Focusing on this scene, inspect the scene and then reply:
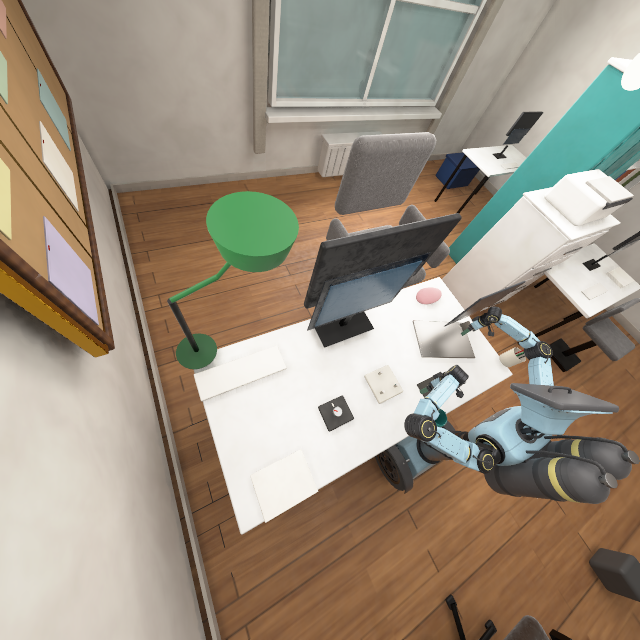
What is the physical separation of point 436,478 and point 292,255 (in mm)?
2398

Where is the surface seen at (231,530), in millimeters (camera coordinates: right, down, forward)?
(-560, 1333, 1711)

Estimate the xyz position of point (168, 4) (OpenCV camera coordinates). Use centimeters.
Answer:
(-109.8, -228.6, 195.9)

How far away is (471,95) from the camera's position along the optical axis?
3784 mm

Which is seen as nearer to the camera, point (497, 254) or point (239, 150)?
point (497, 254)

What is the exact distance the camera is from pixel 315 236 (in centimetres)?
308.8

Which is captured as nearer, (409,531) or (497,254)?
(409,531)

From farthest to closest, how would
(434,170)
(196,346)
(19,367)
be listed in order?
(434,170)
(196,346)
(19,367)

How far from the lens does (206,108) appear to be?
258.5cm

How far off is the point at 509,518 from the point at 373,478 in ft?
3.647

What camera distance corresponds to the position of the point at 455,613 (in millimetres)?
1702

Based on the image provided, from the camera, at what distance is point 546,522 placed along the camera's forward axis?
211.7cm

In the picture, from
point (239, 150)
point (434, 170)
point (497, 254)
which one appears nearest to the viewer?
point (497, 254)

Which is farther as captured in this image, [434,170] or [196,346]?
[434,170]

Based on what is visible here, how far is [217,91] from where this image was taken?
8.238ft

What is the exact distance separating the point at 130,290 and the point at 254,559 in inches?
87.70

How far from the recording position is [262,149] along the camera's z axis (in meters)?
3.000

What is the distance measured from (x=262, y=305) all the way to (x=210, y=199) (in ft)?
4.882

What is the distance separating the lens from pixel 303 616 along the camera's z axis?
159.2cm

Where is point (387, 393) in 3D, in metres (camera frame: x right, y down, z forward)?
(0.387, 0.422, 1.551)

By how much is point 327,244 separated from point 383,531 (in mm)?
2018

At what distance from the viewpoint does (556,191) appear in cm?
201.2

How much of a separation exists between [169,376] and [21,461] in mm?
1448
